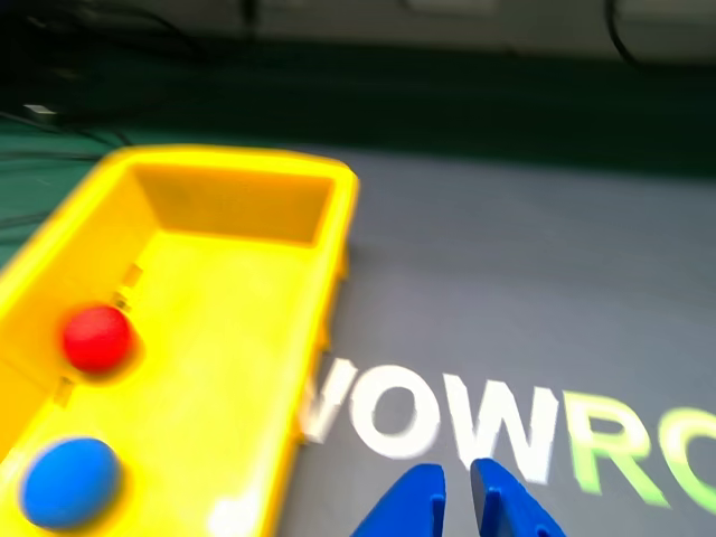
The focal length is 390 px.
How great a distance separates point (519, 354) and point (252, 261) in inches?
7.14

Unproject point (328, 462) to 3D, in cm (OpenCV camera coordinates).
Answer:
(-1.3, 8.8, 18.2)

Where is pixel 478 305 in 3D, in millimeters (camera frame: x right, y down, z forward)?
(74, 19, 234)

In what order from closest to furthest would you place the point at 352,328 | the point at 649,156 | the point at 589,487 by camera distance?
1. the point at 589,487
2. the point at 352,328
3. the point at 649,156

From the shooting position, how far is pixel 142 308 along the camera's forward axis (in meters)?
0.25

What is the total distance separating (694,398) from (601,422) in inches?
1.98

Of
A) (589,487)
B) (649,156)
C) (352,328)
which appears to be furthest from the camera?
(649,156)

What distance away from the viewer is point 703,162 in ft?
1.03

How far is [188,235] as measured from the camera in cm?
29.6

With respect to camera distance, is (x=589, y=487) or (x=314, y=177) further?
(x=314, y=177)

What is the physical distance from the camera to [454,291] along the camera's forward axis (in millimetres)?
242

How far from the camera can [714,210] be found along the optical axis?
27.5 cm

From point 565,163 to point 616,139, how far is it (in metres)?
0.07

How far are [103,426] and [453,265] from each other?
221 mm

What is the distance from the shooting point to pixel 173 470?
0.612 ft

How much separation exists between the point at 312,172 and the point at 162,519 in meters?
0.19

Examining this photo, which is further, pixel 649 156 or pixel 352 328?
pixel 649 156

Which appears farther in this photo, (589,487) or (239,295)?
(239,295)

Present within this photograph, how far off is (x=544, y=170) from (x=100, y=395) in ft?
1.15

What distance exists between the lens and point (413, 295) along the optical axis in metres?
0.24

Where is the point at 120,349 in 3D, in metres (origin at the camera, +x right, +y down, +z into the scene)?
(-0.133, 0.043, 0.221)

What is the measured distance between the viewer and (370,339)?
0.22 metres

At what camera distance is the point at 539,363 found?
0.676ft
